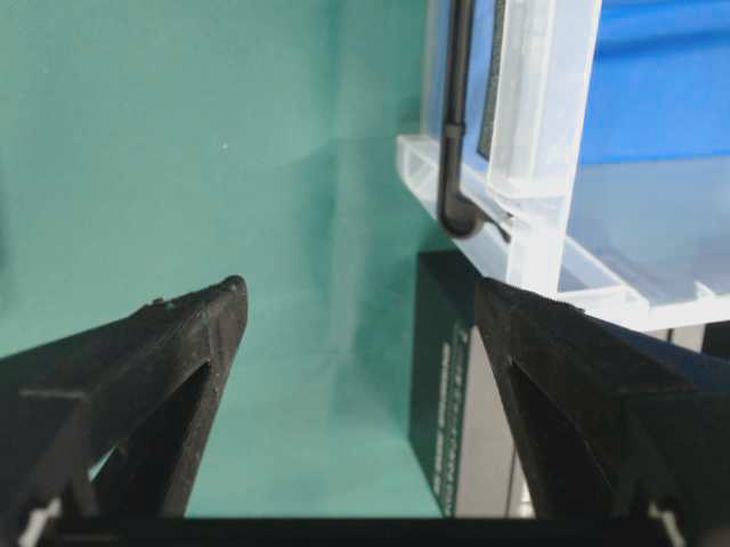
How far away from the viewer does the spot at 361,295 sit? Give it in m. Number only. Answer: 0.434
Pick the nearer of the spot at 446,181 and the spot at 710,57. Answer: spot at 446,181
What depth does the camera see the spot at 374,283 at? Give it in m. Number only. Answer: 0.433
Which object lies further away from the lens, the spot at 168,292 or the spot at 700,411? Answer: spot at 168,292
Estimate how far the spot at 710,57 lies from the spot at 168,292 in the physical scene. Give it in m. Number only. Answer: 0.325
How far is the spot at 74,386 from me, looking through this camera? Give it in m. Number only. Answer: 0.098
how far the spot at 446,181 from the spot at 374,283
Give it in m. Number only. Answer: 0.135
